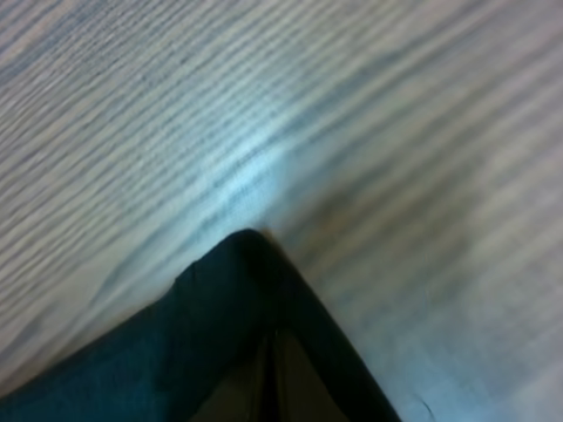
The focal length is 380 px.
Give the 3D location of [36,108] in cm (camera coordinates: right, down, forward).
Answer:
(-9.6, -4.0, 14.5)

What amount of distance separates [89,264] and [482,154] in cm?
15.1

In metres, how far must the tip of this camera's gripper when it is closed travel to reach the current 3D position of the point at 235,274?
0.05

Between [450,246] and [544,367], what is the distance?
0.175 ft

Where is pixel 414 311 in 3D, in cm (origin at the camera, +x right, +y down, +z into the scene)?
(4.8, 3.6, 13.8)

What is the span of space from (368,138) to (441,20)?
47mm

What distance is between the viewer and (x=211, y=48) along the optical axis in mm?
139

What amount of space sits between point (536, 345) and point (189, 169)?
139mm

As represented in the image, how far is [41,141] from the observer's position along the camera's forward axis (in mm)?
146

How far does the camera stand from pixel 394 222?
13.7cm

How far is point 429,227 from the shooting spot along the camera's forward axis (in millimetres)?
136

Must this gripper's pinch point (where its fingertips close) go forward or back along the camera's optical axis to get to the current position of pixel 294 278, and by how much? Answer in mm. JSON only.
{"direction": "forward", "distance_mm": 45}

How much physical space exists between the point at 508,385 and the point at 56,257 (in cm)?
17.5

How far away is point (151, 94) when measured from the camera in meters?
0.14

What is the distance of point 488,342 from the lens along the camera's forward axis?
0.14 meters

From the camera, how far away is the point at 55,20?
14.3cm

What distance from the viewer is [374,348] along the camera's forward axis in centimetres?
13.9

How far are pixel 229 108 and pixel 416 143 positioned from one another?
6.8 cm

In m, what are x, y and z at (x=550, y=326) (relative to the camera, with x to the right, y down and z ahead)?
(0.094, 0.040, 0.135)

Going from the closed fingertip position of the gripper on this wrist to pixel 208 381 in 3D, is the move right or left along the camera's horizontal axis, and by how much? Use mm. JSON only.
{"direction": "left", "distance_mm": 25}

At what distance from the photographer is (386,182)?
137 mm

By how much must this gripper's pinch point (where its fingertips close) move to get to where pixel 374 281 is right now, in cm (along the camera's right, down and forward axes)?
(3.7, -0.9, 4.4)
